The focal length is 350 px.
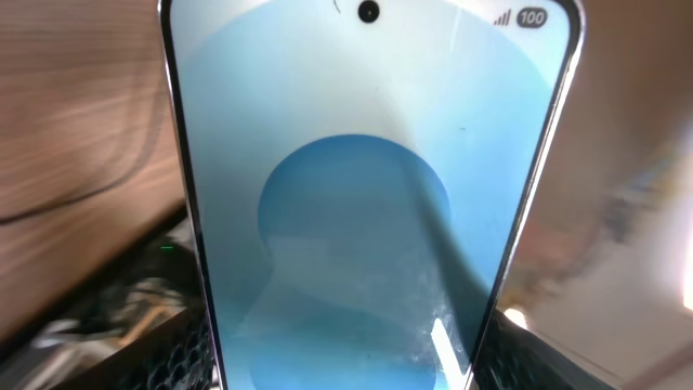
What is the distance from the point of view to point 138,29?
28.4cm

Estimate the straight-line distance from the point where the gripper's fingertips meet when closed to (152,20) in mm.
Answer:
314

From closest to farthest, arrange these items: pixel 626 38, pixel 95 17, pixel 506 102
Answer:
pixel 506 102
pixel 95 17
pixel 626 38

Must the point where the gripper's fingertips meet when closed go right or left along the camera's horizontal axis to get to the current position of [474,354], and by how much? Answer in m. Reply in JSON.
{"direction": "right", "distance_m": 0.034}

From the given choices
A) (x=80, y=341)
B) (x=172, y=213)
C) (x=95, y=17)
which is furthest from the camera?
(x=172, y=213)

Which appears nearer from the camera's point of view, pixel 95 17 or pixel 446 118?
pixel 446 118

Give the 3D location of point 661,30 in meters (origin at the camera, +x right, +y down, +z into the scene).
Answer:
(0.600, -0.316, 0.665)

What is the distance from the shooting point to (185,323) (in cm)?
8.0

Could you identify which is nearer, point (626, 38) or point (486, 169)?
point (486, 169)

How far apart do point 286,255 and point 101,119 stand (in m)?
0.306

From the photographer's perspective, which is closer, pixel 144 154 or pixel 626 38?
pixel 144 154

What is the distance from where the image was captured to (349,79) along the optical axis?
0.197 ft

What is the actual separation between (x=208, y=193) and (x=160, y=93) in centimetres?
34.5

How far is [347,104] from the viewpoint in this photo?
62mm

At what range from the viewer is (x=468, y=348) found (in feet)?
0.291

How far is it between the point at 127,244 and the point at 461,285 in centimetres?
49.0

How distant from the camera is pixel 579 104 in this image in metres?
0.763

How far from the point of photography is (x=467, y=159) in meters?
0.066

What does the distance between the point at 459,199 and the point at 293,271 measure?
3.9 centimetres

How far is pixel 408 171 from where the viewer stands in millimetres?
67

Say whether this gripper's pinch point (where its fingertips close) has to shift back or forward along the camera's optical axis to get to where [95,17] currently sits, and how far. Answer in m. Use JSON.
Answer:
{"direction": "forward", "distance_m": 0.148}

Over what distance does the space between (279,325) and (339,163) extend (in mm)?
46

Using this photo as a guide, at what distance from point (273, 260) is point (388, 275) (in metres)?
0.026

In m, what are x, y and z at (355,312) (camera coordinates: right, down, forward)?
(0.002, 0.028, 0.085)

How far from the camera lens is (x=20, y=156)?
0.803 ft

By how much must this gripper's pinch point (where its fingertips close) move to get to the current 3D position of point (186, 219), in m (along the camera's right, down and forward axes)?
(-0.248, 0.002, 0.447)

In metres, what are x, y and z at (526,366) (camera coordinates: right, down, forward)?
(0.036, 0.035, 0.070)
